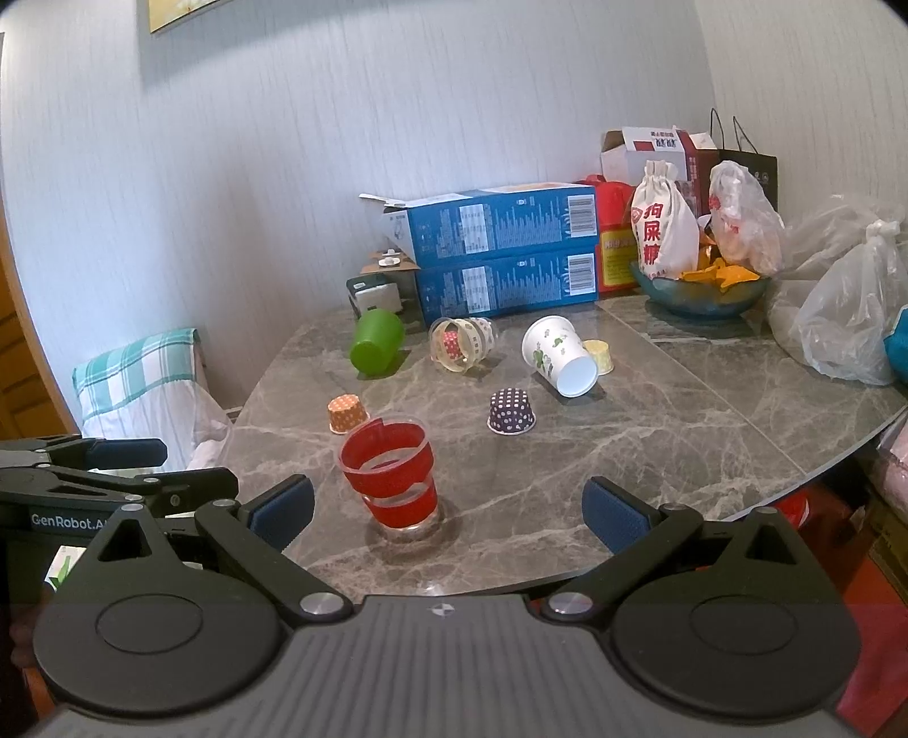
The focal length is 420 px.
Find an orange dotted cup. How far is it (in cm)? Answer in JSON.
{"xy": [345, 411], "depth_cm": 45.0}
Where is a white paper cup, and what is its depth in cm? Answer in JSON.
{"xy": [553, 349], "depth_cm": 43.7}
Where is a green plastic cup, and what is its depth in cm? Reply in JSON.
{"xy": [379, 329], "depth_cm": 57.3}
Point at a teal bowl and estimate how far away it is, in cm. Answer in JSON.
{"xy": [685, 298], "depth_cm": 52.0}
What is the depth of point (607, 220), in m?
0.65
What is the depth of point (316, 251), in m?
0.86
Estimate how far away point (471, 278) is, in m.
0.67
